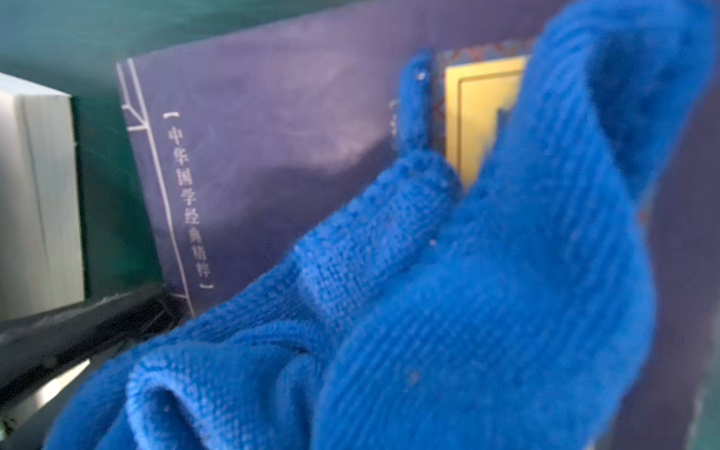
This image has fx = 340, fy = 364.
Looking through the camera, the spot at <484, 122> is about 73 millimeters away.
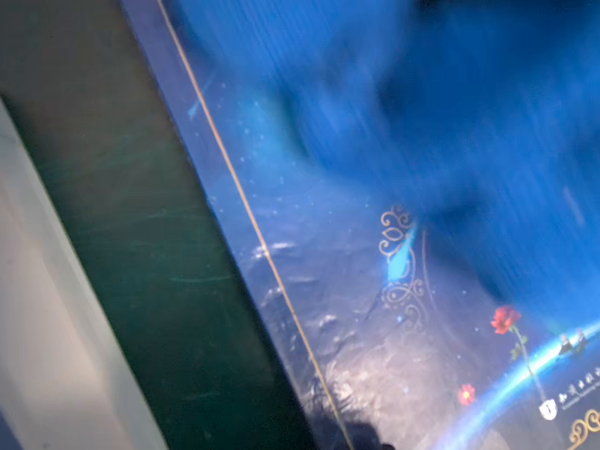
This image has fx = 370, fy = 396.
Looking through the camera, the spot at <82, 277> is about 91 millimeters away.
